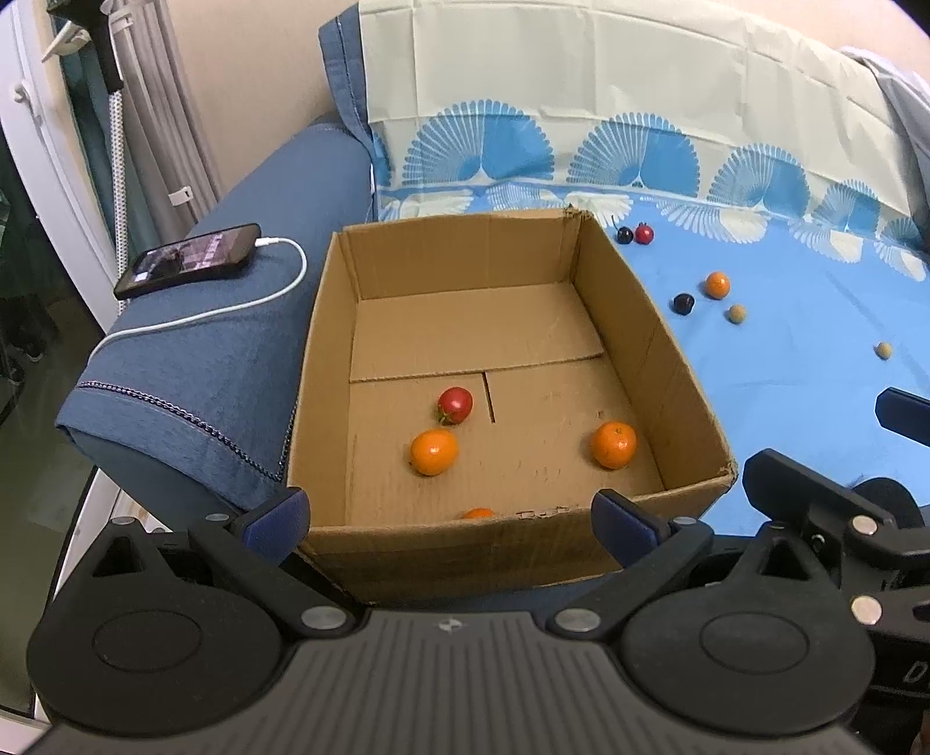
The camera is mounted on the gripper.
Operator: Estimate the tomato near (x=453, y=407)'s real width, not how big it looks in the image.
Robot: 32 millimeters
Operator: Now find how far the cardboard box near (x=528, y=310) is from the tomato near (x=453, y=407).
Robot: 172 millimeters
Operator: The cardboard box near (x=528, y=310) and the phone near (x=221, y=252): which one is nearer to the camera?
Robot: the phone
Operator: Kindly provide the distance between the phone near (x=221, y=252) and the small orange near (x=615, y=439).
Robot: 392 millimeters
